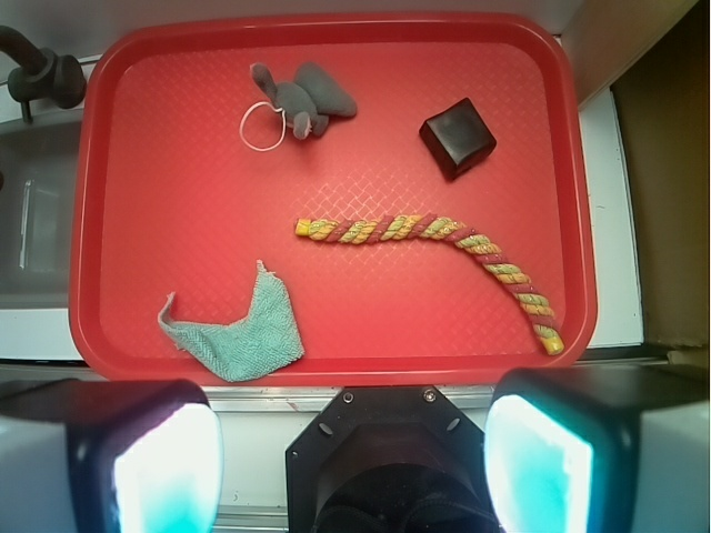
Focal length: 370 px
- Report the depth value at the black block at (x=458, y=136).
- 292 mm, roughly.
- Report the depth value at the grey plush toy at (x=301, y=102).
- 287 mm, roughly.
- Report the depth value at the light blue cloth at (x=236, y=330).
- 290 mm, roughly.
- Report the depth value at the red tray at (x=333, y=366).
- 292 mm, roughly.
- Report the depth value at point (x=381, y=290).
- 305 mm, roughly.
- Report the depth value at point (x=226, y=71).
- 324 mm, roughly.
